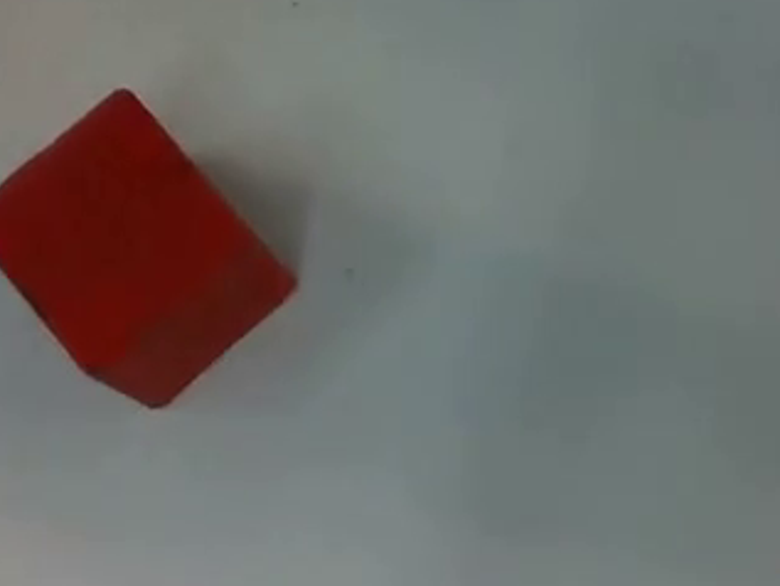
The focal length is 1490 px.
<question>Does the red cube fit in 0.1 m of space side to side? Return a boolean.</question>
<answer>true</answer>
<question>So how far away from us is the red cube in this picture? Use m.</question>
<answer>0.336 m</answer>
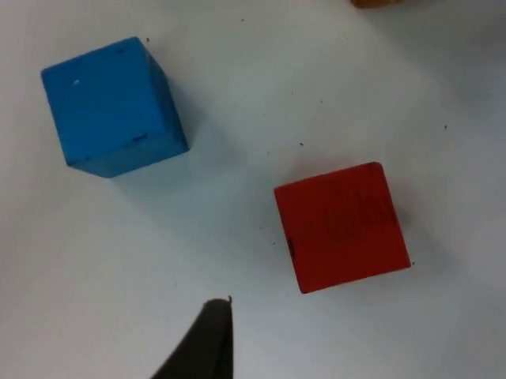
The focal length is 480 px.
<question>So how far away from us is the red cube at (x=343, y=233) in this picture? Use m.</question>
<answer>0.211 m</answer>
